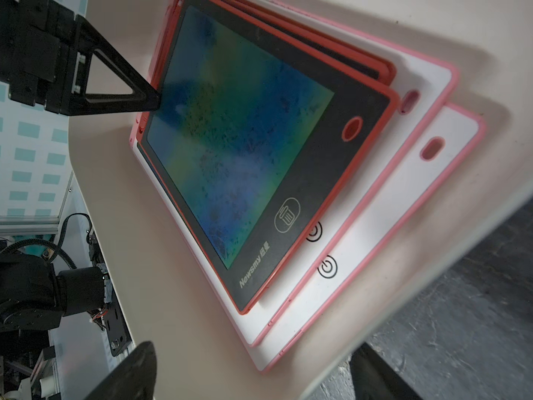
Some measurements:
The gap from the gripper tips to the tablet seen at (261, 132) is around 4.8 inches.
